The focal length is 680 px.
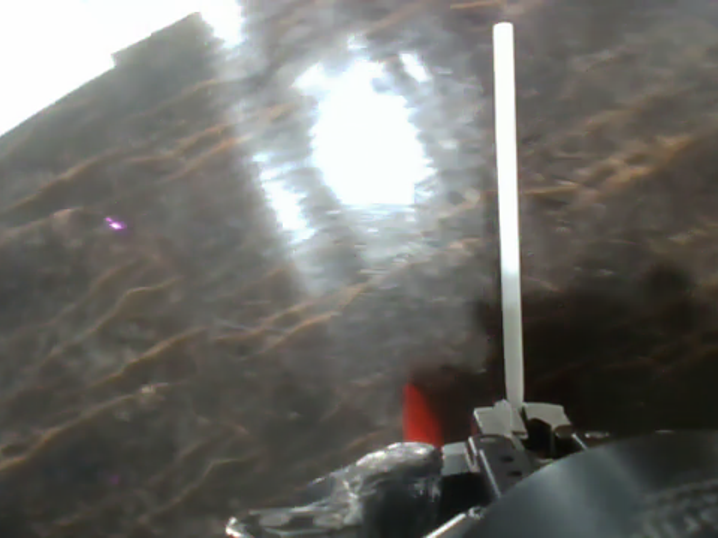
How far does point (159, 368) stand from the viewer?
1.728ft

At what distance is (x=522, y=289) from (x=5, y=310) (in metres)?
0.391

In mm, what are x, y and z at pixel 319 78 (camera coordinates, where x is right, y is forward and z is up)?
(-29, 501, 140)

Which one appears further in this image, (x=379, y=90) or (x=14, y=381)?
(x=14, y=381)

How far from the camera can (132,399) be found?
0.530m

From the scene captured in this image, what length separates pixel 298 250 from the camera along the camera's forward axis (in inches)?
20.14

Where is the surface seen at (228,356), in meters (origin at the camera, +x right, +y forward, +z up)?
(-0.099, 0.522, -0.067)

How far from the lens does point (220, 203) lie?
20.21 inches

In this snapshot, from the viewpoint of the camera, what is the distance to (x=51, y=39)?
0.515 metres

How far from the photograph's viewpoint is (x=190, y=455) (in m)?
0.531

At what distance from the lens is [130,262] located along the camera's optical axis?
522 mm

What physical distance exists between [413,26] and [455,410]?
0.942 feet

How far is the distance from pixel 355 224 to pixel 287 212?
5.1 centimetres

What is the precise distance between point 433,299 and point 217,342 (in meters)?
0.167

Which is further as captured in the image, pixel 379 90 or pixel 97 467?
pixel 97 467

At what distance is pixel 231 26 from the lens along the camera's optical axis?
504 mm

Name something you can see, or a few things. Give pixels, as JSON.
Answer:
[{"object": "white stick", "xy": [506, 224]}]
